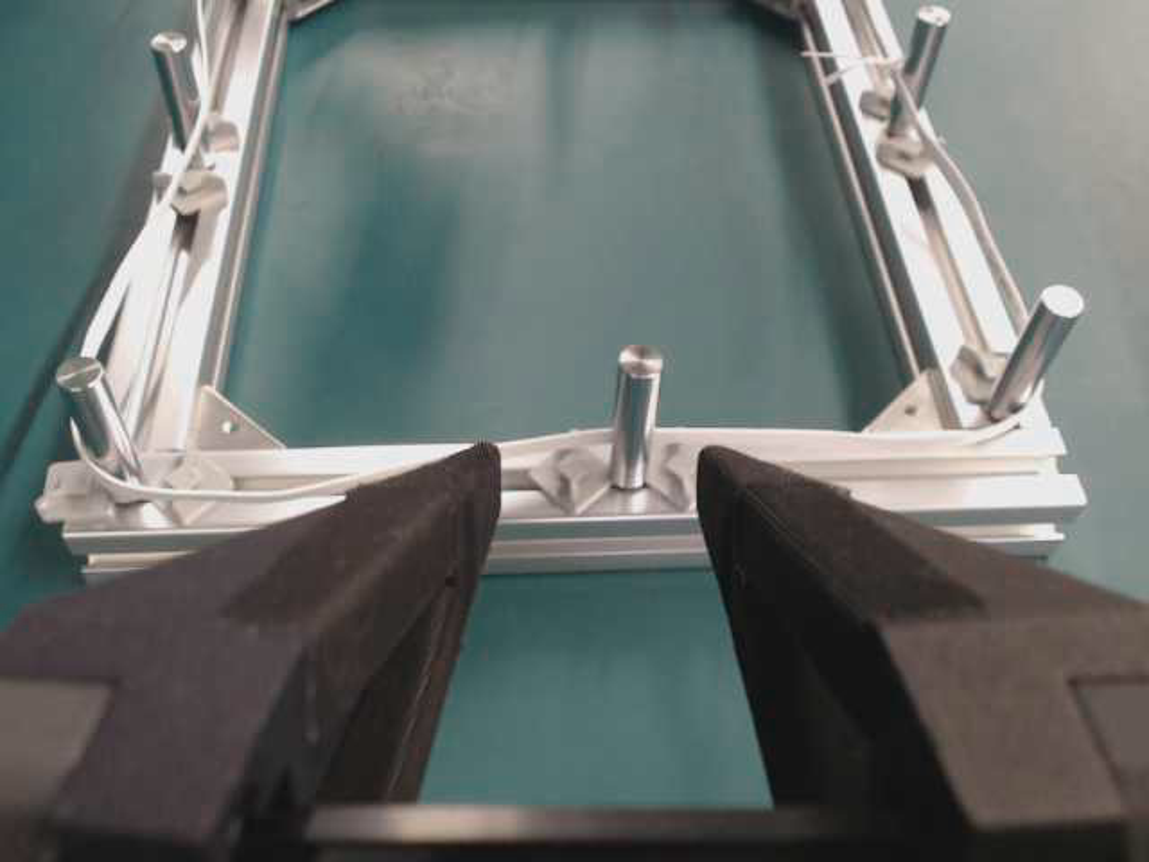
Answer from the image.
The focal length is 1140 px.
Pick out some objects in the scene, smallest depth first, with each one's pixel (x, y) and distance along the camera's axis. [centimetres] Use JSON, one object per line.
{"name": "metal peg", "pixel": [640, 367], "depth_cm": 30.5}
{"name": "metal peg", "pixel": [96, 413], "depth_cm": 30.8}
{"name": "metal peg", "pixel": [1058, 307], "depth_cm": 31.7}
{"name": "metal peg", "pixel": [171, 52], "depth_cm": 38.9}
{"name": "aluminum frame", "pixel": [939, 297], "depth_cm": 40.6}
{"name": "metal peg", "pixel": [929, 33], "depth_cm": 41.6}

